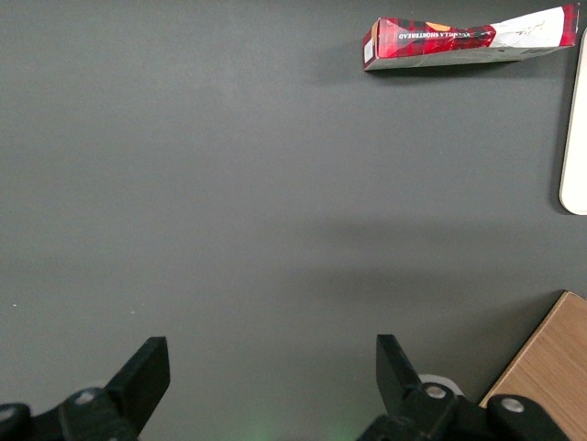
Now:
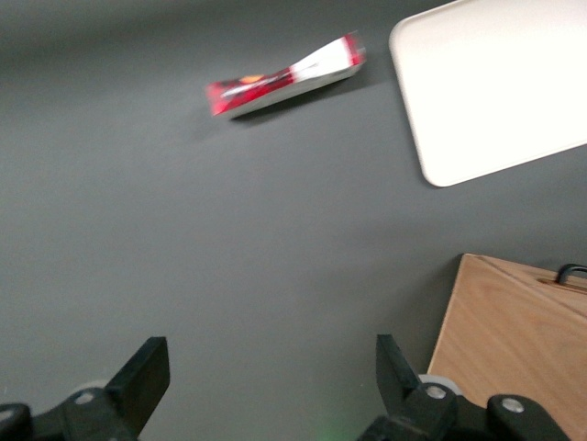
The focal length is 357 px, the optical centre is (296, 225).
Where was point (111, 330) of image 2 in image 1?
[154, 270]
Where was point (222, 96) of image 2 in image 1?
[397, 37]
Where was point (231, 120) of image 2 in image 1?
[367, 72]
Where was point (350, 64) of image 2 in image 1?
[558, 44]
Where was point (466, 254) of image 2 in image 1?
[570, 293]
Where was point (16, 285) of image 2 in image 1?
[60, 192]
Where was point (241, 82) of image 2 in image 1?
[428, 27]
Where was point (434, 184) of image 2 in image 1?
[565, 207]
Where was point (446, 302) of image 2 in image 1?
[526, 336]
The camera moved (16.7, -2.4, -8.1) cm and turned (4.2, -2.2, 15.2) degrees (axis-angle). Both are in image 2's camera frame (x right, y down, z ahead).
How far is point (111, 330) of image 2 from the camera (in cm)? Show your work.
Same point in image 1: (154, 270)
Lens distortion: small
Corrected for the turn = (154, 270) rotated by (-4.2, 2.2, -15.2) degrees = (188, 330)
Disparity in x = 188 − 111 = 77 px
Pixels from centre = 188 − 296 = -108 px
Depth = (focal length × move right − pixels from centre × move ahead) ÷ disparity = (357 × 16.7 − (-108) × (-8.1)) ÷ 77 = (5961.9 − 874.8) ÷ 77 = 5087.1 ÷ 77 = 66.1 cm
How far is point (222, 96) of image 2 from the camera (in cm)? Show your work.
Same point in image 1: (397, 37)
Lens distortion: small
Corrected for the turn = (397, 37) rotated by (-4.2, 2.2, -15.2) degrees = (360, 47)
Disparity in x = 360 − 222 = 138 px
Pixels from centre = 360 − 296 = 64 px
Depth = (focal length × move right − pixels from centre × move ahead) ÷ disparity = (357 × 16.7 − 64 × (-8.1)) ÷ 138 = (5961.9 − (-518.4)) ÷ 138 = 6480.3 ÷ 138 = 47.0 cm
